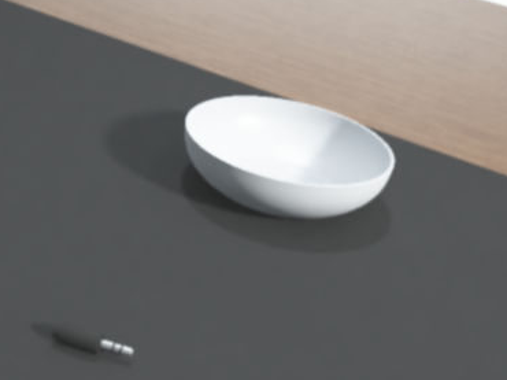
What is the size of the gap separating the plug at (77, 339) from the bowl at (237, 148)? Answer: approx. 14cm
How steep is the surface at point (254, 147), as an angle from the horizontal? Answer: approx. 34°
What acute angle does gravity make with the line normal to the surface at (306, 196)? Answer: approx. 81°
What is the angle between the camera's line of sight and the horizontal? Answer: approx. 26°
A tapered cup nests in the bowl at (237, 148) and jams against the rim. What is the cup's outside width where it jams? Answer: approx. 13cm
